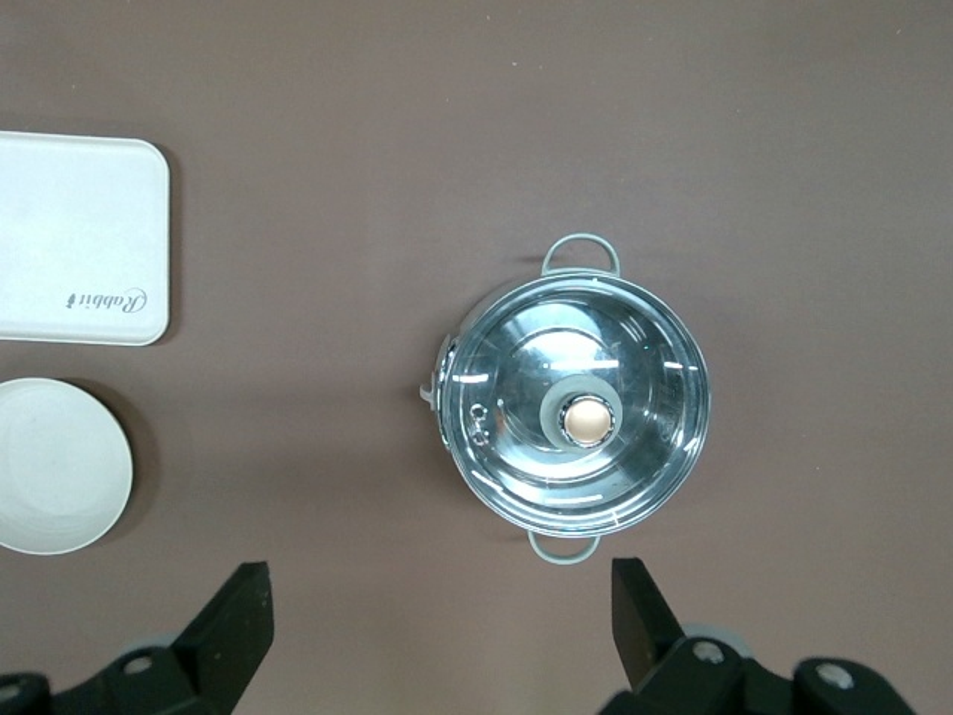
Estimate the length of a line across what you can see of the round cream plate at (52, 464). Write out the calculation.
True size ≈ 19.2 cm
Opposite edges: (67, 383), (67, 553)
Size in pixels = 553 - 383 = 170 px
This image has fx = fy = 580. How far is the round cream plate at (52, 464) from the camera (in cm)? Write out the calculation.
Depth = focal length × true size / size in pixels = 580 × 19.2 / 170 = 65.5 cm
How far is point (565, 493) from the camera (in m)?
0.574
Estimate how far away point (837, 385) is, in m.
0.654
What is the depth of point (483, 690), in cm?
68.1
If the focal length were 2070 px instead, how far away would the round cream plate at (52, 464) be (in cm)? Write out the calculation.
Depth = focal length × true size / size in pixels = 2070 × 19.2 / 170 = 233.8 cm
